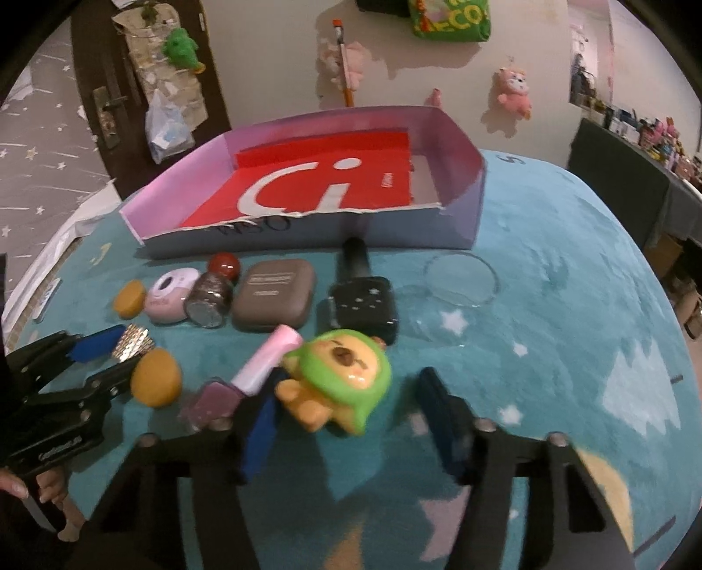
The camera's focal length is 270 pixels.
Q: Estimate the distance that separates the box near (447, 185) and the green-hooded bear figurine near (340, 372). Answer in mm.
A: 228
Q: quick check: the box near (447, 185) or the green-hooded bear figurine near (340, 372) closer to cam?
A: green-hooded bear figurine
Q: Compared to 80 millimetres, is the green-hooded bear figurine near (340, 372) wider? (Y/N)
A: N.
